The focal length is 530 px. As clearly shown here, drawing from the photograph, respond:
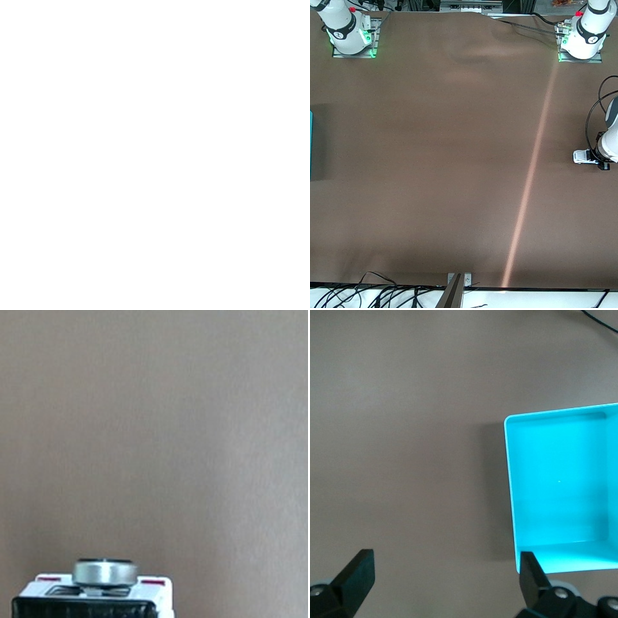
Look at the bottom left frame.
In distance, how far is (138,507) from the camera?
0.659 feet

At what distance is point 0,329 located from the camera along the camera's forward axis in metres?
0.219

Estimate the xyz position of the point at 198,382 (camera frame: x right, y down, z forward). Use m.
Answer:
(0.017, -0.031, 0.208)

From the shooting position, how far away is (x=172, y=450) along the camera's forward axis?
204 mm

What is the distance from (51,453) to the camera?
0.208 m

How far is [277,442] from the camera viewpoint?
0.202m

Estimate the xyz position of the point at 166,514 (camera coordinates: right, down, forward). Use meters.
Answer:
(0.004, 0.019, 0.200)

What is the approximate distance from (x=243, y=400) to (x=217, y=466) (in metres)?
0.027

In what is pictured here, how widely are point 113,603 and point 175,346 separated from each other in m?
0.112

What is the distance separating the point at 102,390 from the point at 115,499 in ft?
0.143

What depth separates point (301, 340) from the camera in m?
0.208

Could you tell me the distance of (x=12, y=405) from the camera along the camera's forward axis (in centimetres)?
21.3

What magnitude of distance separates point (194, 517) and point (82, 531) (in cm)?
4.3

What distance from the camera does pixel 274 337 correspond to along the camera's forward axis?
0.687ft

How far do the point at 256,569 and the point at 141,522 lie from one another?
0.046 meters

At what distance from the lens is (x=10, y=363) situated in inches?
8.51

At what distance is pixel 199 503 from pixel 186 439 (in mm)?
25

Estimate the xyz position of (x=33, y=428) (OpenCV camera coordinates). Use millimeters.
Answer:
(-49, -14, 210)
